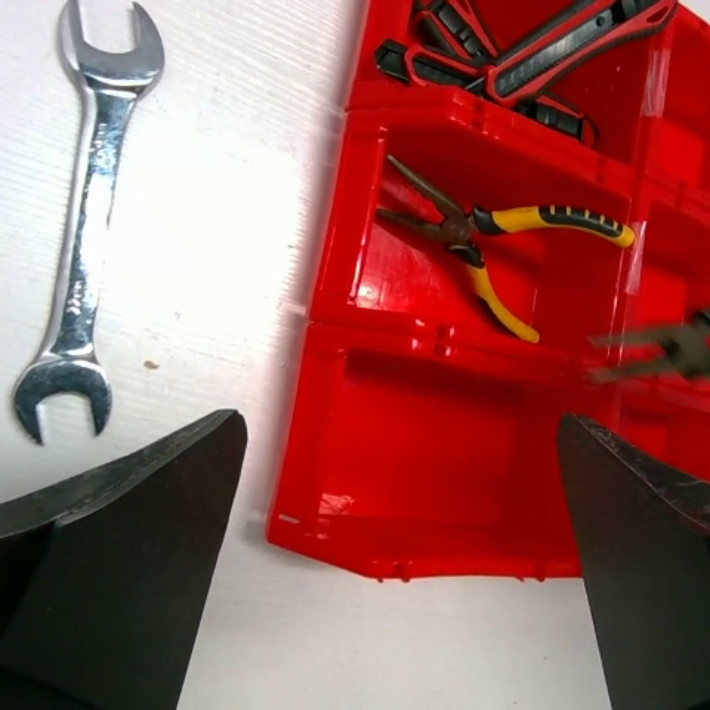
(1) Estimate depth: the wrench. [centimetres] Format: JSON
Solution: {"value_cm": 29.3}
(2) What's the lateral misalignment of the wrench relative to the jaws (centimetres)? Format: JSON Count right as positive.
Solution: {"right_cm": -15.2}
